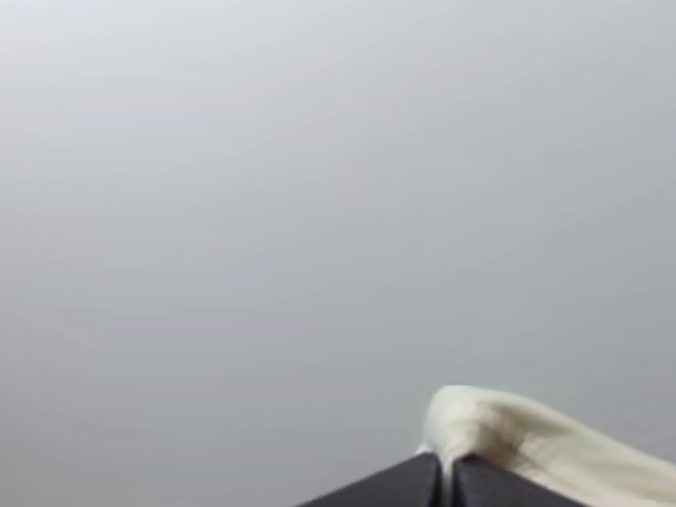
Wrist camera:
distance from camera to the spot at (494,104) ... 0.326 m
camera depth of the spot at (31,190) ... 0.375 m
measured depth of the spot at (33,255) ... 0.360 m
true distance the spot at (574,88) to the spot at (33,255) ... 0.338 m
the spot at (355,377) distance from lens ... 0.295 m
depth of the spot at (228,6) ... 0.382 m
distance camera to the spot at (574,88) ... 0.319 m
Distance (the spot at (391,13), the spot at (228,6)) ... 0.108 m
